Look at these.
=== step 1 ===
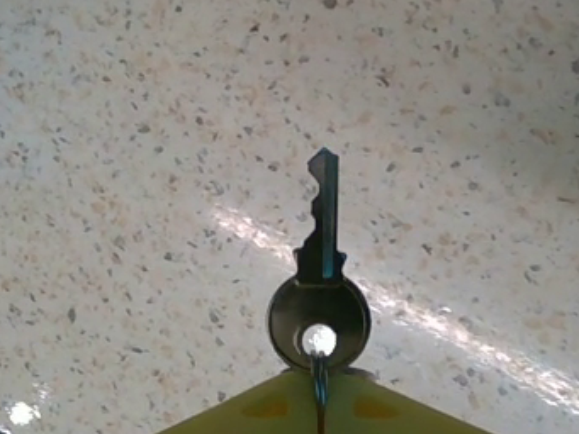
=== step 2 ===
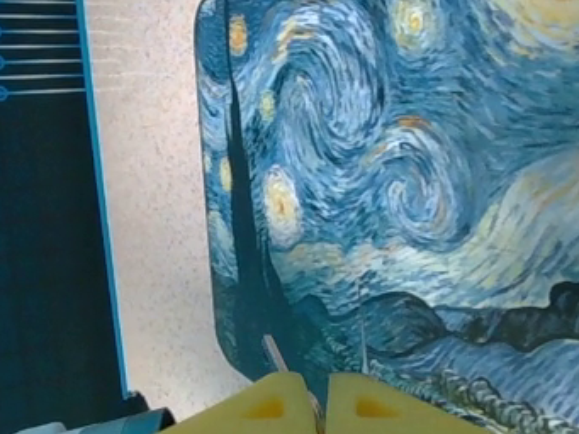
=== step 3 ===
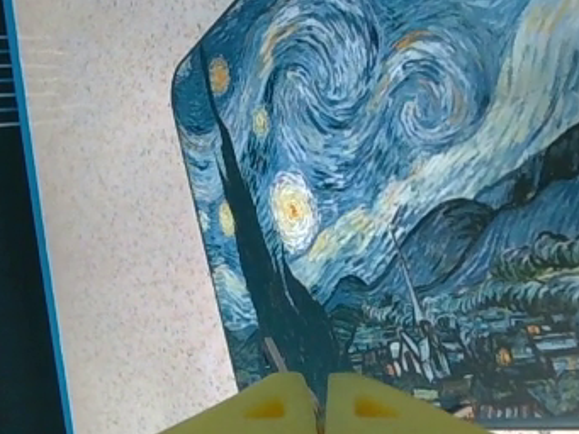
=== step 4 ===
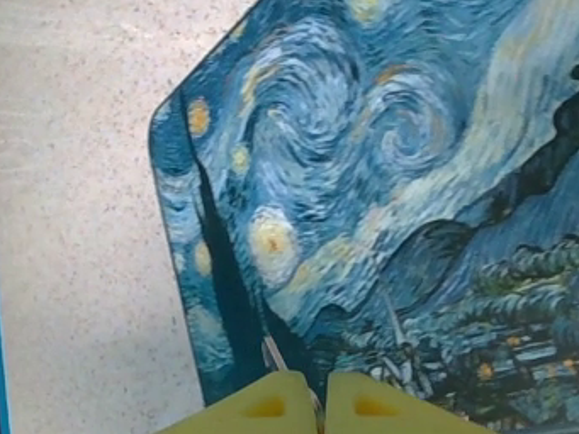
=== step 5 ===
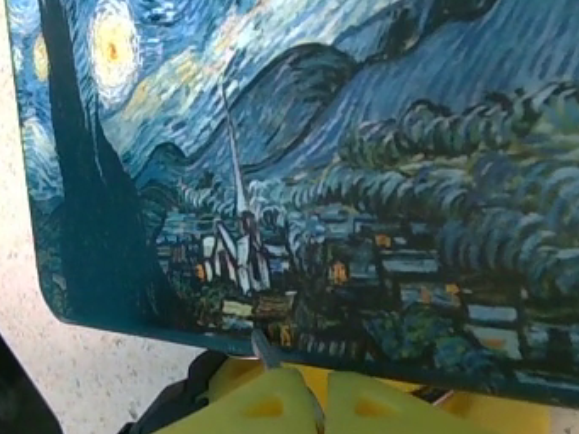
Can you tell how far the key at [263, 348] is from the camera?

roughly 0.111 m

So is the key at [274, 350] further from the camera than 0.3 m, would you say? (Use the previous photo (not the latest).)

nope

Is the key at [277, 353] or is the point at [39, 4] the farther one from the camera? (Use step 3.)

the point at [39, 4]

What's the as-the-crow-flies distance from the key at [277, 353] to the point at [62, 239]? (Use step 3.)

roughly 0.528 m

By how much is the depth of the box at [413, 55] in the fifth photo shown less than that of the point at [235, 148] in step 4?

0.125 m

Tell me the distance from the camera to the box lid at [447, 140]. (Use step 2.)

roughly 0.119 m

